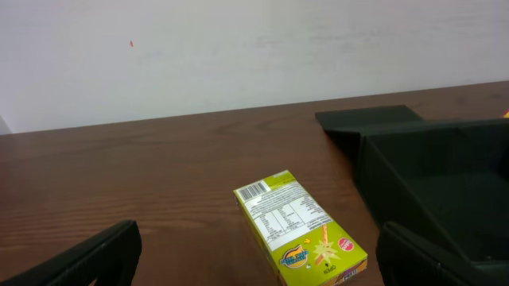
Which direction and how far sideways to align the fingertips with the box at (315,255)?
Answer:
55mm right.
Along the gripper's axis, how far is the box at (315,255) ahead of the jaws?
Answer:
About 100mm.
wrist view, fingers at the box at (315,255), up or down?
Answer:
Down.
